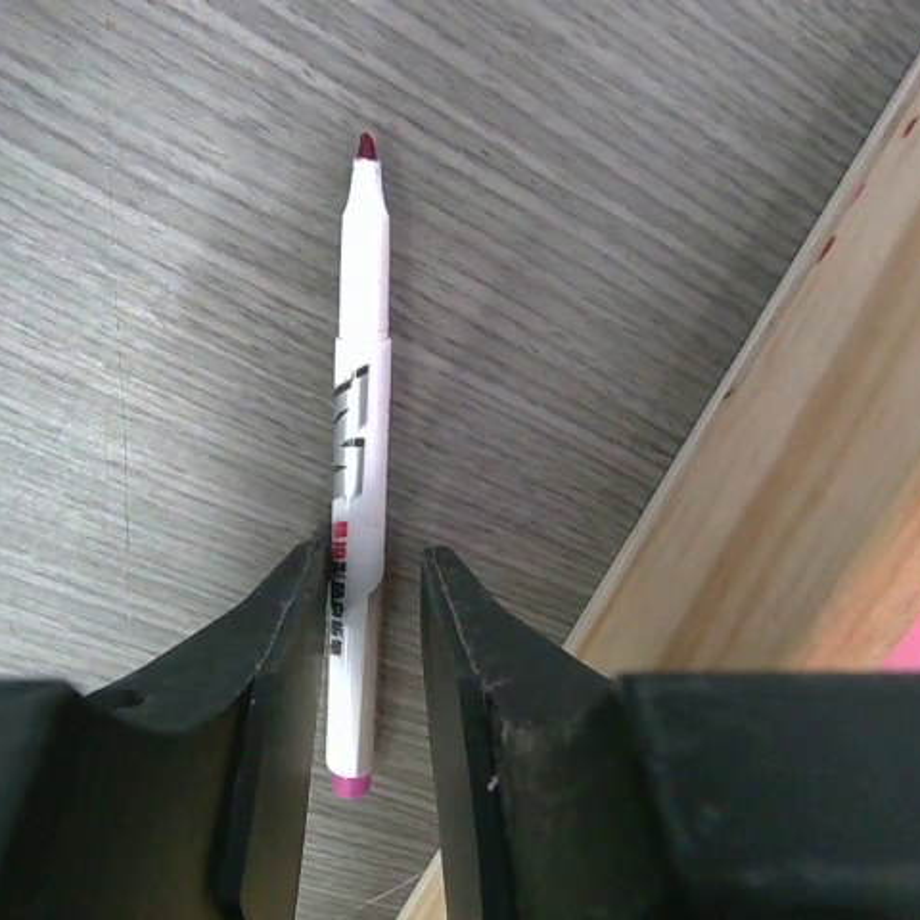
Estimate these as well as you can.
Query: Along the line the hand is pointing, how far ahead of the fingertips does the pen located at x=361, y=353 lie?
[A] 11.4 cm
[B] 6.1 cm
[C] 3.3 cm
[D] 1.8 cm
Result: [D]
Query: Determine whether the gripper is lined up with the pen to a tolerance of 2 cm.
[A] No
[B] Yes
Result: [A]
